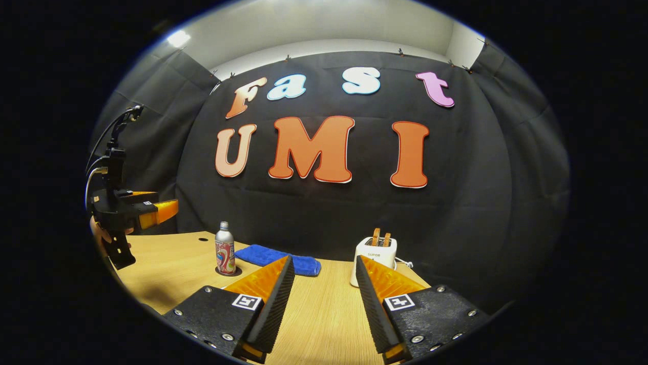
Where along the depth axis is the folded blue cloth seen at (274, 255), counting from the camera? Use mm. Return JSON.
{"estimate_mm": 659}

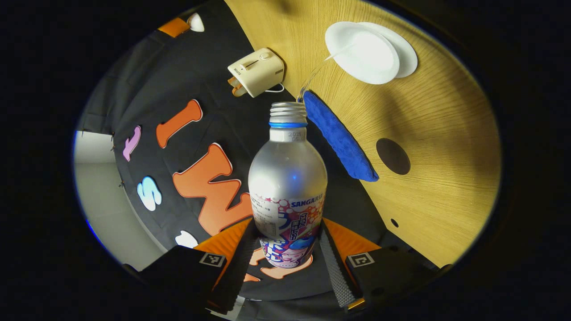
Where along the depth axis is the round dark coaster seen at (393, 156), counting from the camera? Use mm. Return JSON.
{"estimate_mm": 214}

